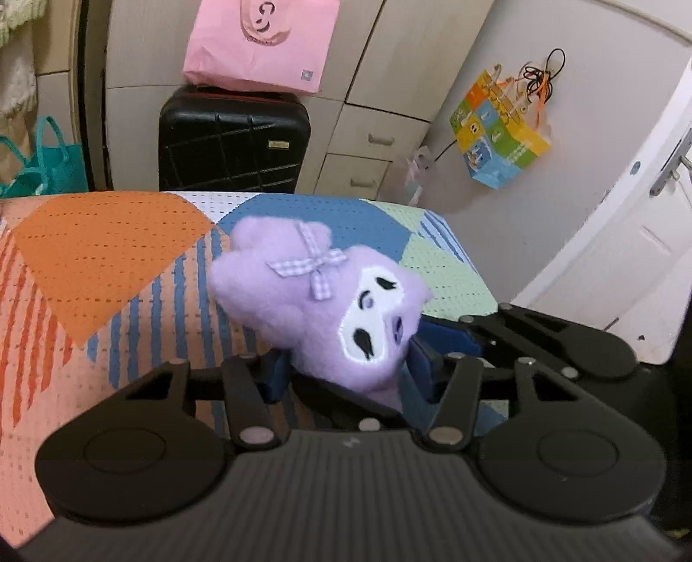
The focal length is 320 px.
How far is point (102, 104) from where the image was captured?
593 mm

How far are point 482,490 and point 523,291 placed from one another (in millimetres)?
788

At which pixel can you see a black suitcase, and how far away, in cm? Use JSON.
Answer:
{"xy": [234, 138], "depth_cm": 62.3}

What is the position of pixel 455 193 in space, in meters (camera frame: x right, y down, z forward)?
(0.332, -0.229, 0.954)

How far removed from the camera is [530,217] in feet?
2.273

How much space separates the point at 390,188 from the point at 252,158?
1.978 feet

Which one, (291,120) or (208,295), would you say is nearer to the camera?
(208,295)

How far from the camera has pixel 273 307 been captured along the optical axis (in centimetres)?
12.6

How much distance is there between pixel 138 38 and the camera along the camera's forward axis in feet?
1.651

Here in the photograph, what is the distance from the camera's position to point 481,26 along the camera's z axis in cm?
75.0

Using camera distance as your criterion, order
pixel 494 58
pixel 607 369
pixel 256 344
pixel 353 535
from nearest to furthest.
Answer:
pixel 353 535, pixel 607 369, pixel 256 344, pixel 494 58

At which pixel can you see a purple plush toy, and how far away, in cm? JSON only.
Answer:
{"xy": [320, 303], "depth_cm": 13.1}

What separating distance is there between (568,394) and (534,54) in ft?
3.072

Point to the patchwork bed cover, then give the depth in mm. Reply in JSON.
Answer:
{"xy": [108, 268], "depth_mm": 151}

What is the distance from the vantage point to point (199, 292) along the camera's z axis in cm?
16.6

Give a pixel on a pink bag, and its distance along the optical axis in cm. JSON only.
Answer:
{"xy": [260, 43], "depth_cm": 55.4}

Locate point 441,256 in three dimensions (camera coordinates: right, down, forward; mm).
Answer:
(78, -9, 267)

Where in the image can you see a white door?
(627, 225)

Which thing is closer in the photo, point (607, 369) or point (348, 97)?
point (607, 369)

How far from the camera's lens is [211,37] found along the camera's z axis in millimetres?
508

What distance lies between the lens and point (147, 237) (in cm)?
17.5

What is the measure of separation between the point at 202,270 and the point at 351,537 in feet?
0.555

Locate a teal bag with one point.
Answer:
[48, 164]
